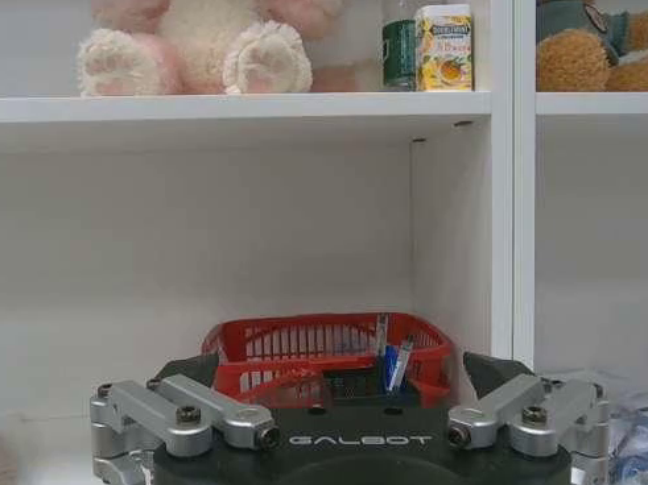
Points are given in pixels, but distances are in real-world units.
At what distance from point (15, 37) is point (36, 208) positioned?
0.655 ft

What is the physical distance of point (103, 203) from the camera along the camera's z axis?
61.5cm

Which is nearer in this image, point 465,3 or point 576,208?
point 465,3

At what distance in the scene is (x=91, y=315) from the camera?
2.053 feet

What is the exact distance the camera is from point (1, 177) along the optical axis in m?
0.60

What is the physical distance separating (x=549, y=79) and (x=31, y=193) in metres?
0.57

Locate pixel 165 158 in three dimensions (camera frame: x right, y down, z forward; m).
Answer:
(-0.190, -0.101, 0.618)

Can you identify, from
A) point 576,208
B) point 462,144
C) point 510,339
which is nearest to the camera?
point 510,339

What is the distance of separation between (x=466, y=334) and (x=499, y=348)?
58 millimetres

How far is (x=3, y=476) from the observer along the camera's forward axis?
0.49 metres

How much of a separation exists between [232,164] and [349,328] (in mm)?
250

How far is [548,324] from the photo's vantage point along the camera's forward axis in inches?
27.25

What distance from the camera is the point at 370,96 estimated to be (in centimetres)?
40.5

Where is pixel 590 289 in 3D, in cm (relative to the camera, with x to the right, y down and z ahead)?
(35.8, 6.3, 69.4)

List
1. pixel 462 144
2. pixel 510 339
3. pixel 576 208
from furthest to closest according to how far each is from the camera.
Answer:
1. pixel 576 208
2. pixel 462 144
3. pixel 510 339

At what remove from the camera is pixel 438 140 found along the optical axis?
544mm

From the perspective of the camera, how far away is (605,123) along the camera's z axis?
0.49 m

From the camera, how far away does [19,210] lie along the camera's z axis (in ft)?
1.99

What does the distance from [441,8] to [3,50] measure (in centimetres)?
49.7

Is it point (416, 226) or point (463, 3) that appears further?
point (416, 226)

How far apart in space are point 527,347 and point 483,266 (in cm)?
7.5

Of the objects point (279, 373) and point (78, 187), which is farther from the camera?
point (78, 187)

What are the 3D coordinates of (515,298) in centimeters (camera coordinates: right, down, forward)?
(15.9, 4.7, 42.8)
